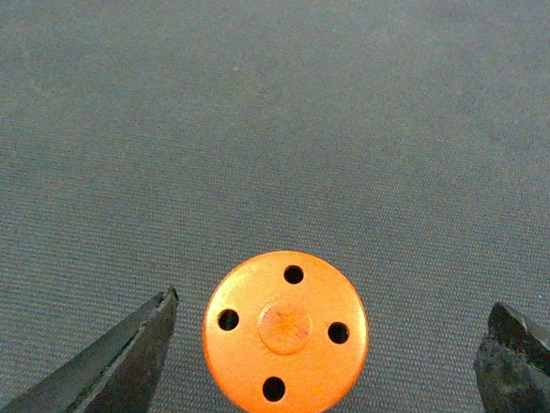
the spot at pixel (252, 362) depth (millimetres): 94
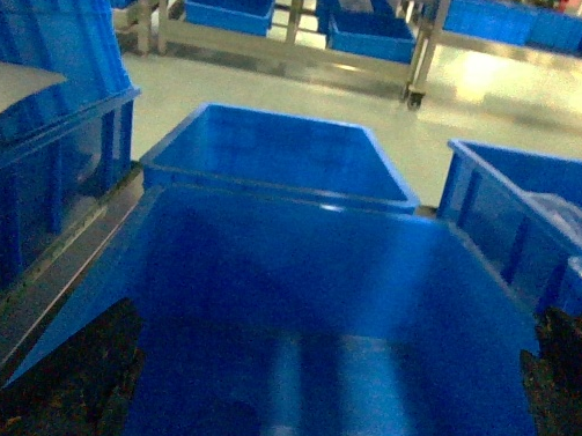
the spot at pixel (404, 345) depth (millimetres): 537
